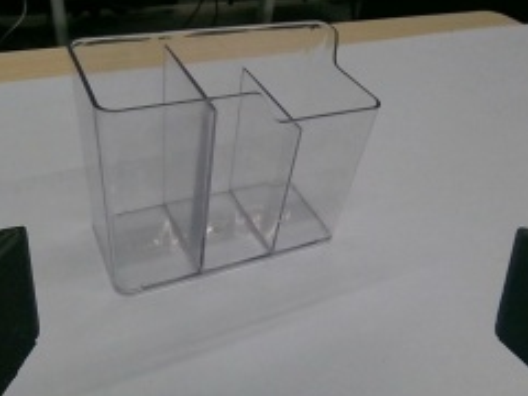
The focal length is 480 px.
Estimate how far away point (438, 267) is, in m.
0.27
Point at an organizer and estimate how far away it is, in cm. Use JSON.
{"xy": [227, 113], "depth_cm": 18.1}
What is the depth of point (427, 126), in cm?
37.8
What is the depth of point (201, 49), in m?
0.23
